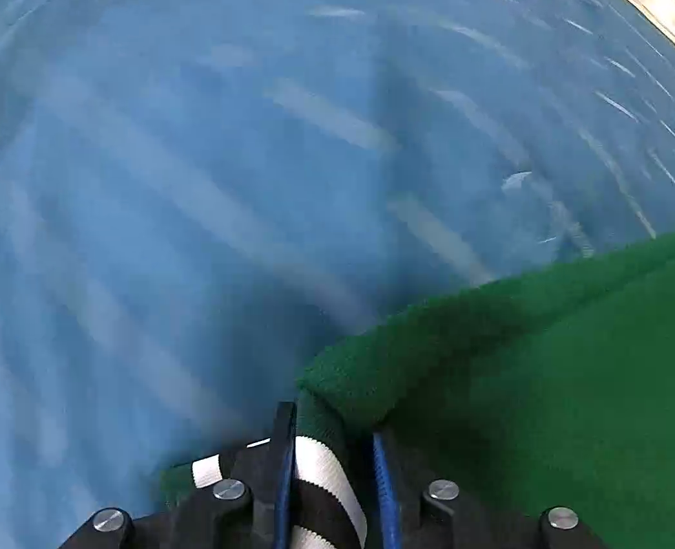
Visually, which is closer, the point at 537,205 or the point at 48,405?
the point at 48,405

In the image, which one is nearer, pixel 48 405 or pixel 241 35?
pixel 48 405

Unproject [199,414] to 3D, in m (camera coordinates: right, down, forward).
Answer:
(-0.044, 0.044, 0.115)

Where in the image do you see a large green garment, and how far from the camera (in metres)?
[615,361], 0.128 metres

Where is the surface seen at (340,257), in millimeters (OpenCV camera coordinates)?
(1, -6, 132)

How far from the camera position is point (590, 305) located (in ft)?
0.450

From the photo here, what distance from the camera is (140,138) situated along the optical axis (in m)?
0.133

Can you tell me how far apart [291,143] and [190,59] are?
6.4cm

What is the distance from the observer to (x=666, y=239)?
14.8cm

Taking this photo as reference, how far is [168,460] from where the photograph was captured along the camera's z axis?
0.360 ft

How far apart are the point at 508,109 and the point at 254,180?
117 millimetres

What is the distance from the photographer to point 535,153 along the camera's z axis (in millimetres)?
156

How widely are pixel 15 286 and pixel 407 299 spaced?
146 mm

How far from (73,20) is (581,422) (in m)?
0.299

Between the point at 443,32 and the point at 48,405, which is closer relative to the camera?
the point at 48,405

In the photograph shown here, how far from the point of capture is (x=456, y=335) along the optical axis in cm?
12.5

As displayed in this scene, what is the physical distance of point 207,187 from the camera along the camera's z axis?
132 mm

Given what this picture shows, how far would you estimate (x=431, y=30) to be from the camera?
164 millimetres

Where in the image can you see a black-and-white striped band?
[325,522]
